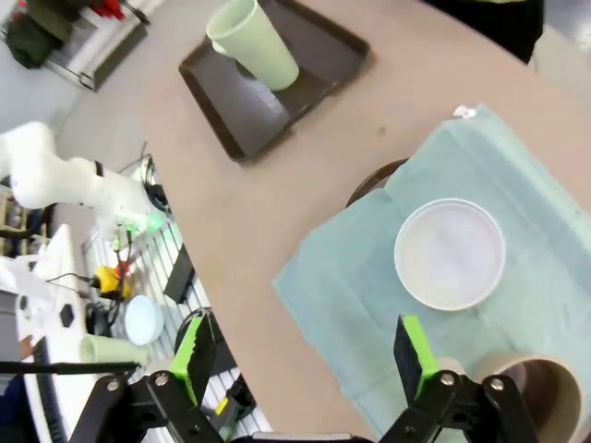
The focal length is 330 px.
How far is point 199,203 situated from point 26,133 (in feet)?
1.52

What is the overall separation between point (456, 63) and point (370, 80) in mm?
136

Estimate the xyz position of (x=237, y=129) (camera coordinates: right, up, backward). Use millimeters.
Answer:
(-102, 175, -556)

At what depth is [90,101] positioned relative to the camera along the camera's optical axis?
3.06 meters

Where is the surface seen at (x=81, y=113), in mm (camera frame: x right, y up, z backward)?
(-2433, 1321, -3077)

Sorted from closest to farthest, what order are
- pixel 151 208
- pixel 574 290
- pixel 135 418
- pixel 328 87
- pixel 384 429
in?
pixel 135 418, pixel 574 290, pixel 384 429, pixel 328 87, pixel 151 208

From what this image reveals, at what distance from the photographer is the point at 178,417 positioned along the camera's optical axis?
0.245 feet

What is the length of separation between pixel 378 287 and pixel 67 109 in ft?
14.35

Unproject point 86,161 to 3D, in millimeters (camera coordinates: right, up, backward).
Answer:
(-493, 161, -665)

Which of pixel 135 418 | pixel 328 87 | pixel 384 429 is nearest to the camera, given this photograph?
pixel 135 418

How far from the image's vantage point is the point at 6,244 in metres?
2.15

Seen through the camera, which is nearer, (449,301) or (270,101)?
(449,301)

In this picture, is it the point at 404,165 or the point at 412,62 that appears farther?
the point at 412,62

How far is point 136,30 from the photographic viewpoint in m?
3.12

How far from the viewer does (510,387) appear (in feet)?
0.26

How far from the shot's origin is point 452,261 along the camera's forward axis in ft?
1.09

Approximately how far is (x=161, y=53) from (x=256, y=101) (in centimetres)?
270.4

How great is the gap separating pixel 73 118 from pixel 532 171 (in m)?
4.29

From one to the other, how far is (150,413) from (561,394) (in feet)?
0.90

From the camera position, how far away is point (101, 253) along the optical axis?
35.23 inches

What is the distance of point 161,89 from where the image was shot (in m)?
0.73

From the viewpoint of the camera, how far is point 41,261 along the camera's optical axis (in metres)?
0.97

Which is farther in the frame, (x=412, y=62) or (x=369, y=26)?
(x=369, y=26)
